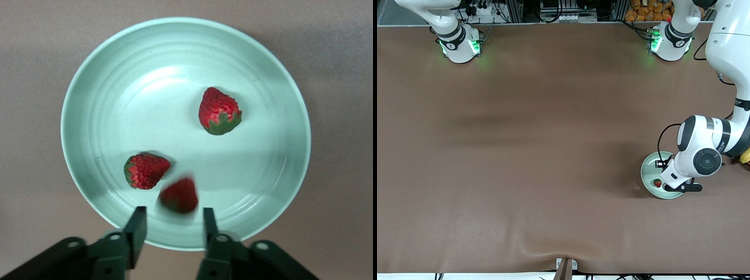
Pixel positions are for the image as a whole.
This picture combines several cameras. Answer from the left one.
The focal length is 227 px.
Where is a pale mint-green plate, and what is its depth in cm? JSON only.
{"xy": [105, 76], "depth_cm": 17.6}
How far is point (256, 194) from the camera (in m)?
0.20
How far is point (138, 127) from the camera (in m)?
0.20
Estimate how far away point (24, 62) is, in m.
0.20
